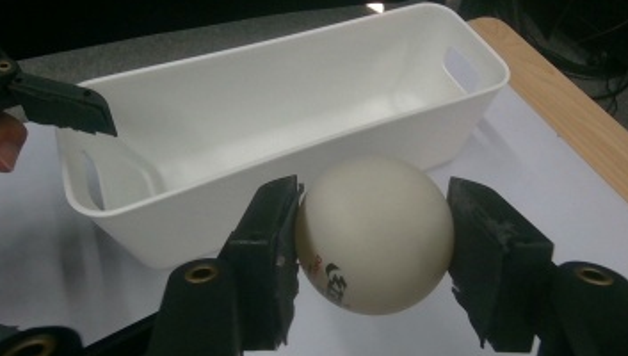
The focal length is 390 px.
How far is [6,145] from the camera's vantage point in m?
0.187

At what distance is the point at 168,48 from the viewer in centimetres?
134.4

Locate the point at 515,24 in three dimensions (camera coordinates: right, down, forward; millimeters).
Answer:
(678, -518, 1275)

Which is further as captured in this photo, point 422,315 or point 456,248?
point 422,315

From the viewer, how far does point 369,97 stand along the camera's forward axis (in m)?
0.355

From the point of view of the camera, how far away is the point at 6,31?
102.6 cm

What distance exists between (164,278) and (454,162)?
0.249 metres

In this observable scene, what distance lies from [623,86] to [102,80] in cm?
167.8

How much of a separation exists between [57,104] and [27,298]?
0.527 feet

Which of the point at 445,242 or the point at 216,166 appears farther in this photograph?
the point at 216,166

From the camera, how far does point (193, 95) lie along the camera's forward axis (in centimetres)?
27.3

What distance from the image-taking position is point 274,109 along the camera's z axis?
0.316 meters

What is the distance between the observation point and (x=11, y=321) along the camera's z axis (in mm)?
255

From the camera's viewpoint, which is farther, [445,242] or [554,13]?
[554,13]

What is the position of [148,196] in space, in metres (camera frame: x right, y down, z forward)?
(-0.124, 0.014, 0.296)

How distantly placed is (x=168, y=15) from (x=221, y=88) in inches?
39.24

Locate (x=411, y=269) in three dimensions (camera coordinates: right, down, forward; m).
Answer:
(0.021, 0.020, 0.081)

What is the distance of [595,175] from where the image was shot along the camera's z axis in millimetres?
330

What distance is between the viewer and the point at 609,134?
0.385 metres

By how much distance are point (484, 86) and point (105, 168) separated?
27.0 cm

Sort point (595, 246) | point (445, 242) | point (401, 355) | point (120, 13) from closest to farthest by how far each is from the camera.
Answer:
1. point (445, 242)
2. point (401, 355)
3. point (595, 246)
4. point (120, 13)

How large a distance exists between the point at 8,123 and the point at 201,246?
4.81 inches

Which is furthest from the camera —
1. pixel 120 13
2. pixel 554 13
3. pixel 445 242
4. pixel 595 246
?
pixel 554 13
